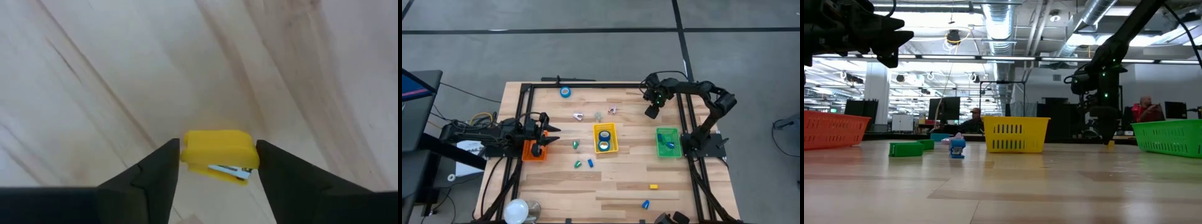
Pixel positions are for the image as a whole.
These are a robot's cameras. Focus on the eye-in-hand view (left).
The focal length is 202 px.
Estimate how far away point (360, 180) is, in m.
0.120
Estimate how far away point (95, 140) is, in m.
0.107
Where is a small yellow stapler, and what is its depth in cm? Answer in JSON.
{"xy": [219, 149], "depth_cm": 9.0}
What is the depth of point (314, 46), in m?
0.097
